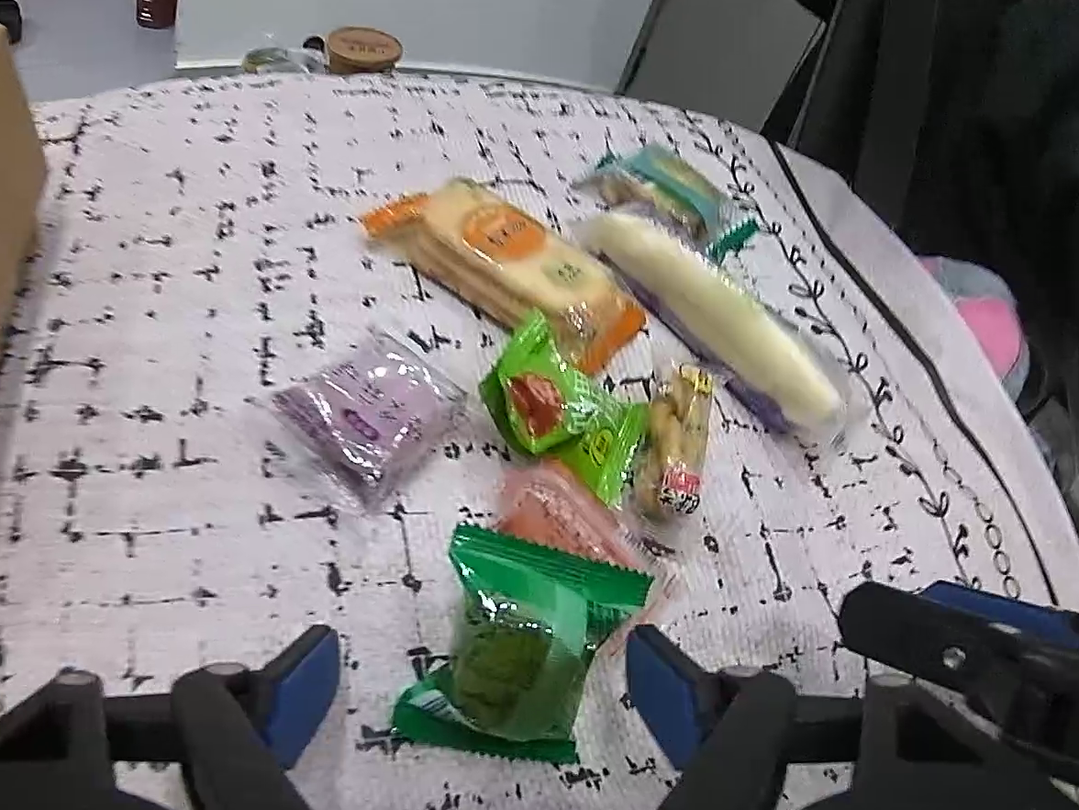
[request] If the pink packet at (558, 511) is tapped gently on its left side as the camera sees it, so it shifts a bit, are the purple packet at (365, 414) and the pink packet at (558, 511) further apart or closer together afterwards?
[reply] further apart
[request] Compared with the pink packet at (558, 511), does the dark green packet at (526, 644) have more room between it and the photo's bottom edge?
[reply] no
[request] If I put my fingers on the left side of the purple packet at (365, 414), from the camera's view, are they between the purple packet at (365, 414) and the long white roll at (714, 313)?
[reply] no
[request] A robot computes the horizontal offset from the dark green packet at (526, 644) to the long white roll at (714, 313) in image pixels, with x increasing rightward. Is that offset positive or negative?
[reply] positive
